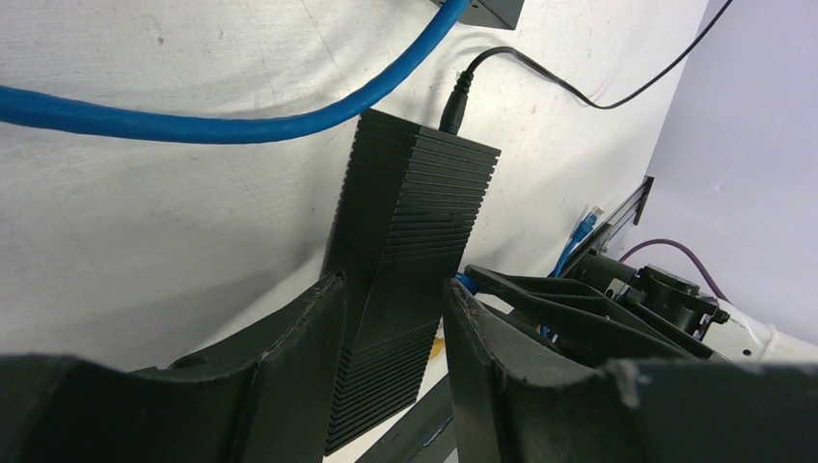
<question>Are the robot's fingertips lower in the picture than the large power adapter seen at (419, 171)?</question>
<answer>yes</answer>
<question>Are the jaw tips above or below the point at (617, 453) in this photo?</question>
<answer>above</answer>
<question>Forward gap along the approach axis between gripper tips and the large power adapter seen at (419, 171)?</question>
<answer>3.1 cm</answer>
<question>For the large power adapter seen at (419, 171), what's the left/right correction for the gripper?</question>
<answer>right 0.9 cm</answer>
